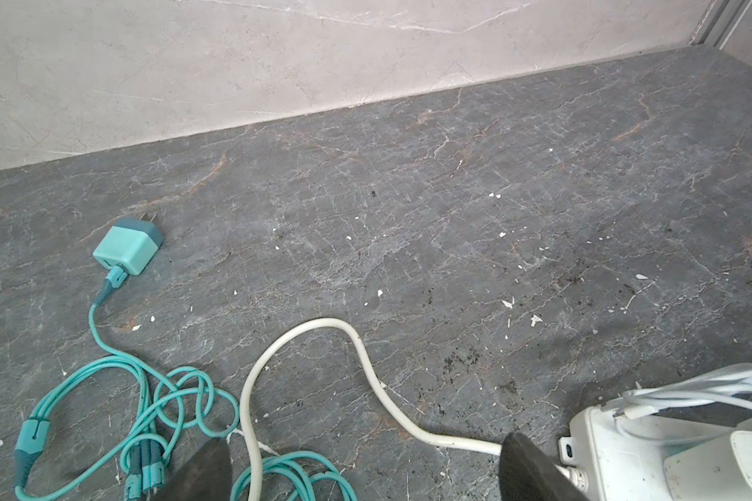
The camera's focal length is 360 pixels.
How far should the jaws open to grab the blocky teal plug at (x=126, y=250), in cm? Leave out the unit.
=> 4.6
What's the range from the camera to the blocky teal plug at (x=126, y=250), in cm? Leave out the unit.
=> 34.2
